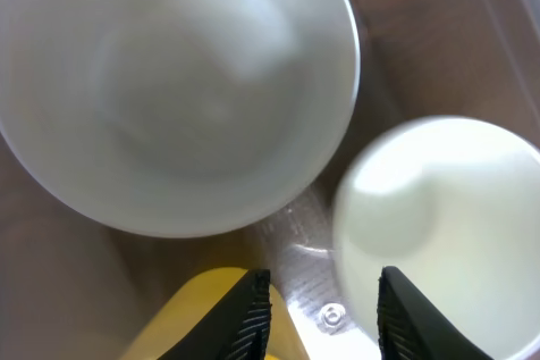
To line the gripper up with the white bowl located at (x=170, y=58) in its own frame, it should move 67 millimetres left and 38 millimetres up.
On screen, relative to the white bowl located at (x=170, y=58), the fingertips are lower.
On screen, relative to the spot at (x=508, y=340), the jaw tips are higher.
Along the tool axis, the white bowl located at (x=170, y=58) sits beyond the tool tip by 103 millimetres.
